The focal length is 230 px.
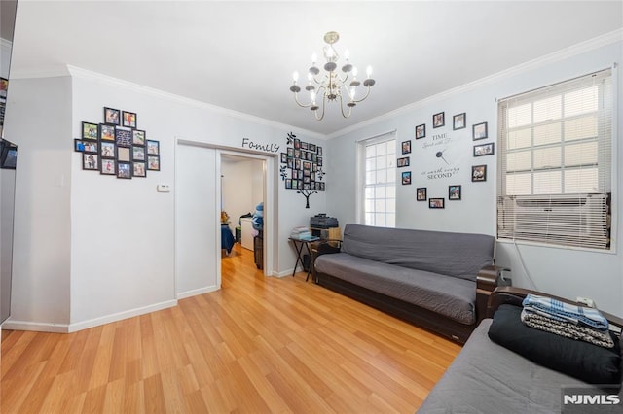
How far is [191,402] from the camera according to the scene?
4.86 feet

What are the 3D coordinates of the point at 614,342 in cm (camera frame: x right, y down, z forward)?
(156, 70, 119)

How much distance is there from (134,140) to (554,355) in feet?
12.5

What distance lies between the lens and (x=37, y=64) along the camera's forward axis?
218 cm

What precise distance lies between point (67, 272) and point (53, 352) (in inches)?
27.5

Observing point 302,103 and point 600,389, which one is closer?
point 600,389

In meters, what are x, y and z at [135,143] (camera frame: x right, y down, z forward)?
(-1.98, -0.72, 2.60)

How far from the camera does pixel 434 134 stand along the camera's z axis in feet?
9.62

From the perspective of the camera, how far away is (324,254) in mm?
3623

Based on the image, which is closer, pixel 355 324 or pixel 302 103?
pixel 355 324

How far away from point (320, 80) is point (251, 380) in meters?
2.80

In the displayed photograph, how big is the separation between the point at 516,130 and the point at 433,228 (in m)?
1.34

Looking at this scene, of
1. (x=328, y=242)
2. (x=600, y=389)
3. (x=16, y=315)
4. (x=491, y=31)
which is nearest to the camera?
(x=600, y=389)

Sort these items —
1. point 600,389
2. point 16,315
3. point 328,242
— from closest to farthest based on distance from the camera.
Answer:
point 600,389 → point 16,315 → point 328,242

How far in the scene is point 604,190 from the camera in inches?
75.7

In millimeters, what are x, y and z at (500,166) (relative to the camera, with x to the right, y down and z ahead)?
(2019, -431, 2461)

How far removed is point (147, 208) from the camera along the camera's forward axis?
268 cm

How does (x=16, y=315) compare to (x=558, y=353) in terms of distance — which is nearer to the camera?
(x=558, y=353)

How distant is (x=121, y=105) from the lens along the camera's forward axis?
2.53 meters

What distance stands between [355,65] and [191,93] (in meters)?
1.98

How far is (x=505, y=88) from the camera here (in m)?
2.40

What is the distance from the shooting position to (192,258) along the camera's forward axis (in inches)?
126

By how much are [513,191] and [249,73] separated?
2.99 metres
